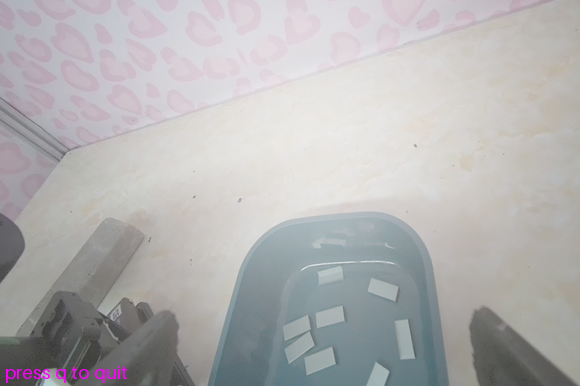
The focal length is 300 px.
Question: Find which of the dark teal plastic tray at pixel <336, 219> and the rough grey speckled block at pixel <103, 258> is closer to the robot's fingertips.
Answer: That would be the dark teal plastic tray.

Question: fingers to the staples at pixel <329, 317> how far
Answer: 194 mm from the fingertips.

